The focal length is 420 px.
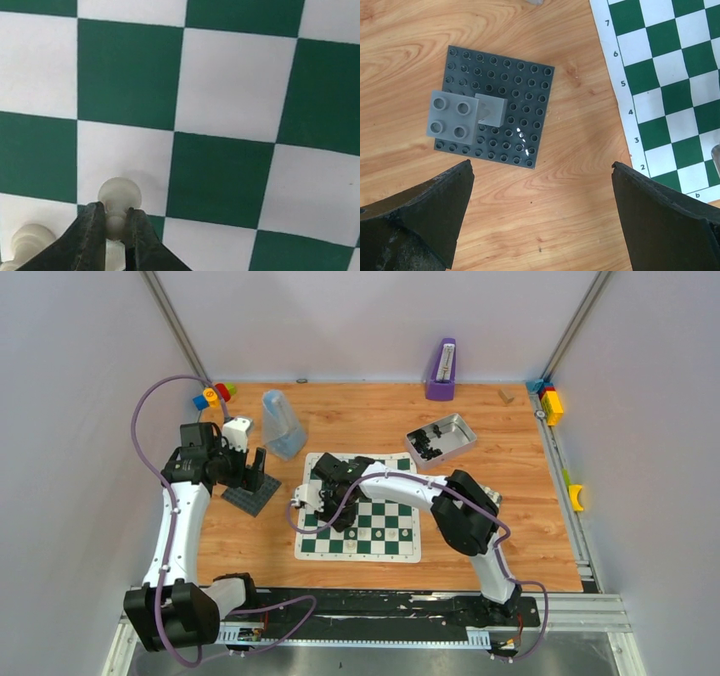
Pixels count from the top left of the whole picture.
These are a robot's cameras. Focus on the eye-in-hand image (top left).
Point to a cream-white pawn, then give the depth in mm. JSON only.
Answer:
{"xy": [120, 194], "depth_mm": 158}

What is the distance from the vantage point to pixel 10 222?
0.176m

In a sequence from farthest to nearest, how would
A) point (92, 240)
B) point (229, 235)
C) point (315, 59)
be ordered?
1. point (229, 235)
2. point (315, 59)
3. point (92, 240)

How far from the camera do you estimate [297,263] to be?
0.570 feet

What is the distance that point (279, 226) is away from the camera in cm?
16.8

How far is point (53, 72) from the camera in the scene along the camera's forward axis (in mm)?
152

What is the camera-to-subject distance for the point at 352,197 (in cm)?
16.2

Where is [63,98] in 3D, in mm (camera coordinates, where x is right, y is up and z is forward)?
(-44, 14, 155)

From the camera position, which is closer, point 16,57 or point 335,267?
point 16,57

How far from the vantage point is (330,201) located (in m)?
0.163

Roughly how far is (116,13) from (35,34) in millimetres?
31

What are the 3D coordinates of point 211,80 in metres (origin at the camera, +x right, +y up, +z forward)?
(0.010, 0.019, 0.150)

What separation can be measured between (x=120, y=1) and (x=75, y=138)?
2.10 inches

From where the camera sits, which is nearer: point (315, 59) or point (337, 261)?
point (315, 59)

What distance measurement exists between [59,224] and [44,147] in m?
0.036

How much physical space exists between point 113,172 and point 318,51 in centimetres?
8.5

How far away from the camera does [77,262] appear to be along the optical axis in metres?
0.090

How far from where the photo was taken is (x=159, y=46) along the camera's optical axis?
0.147 metres
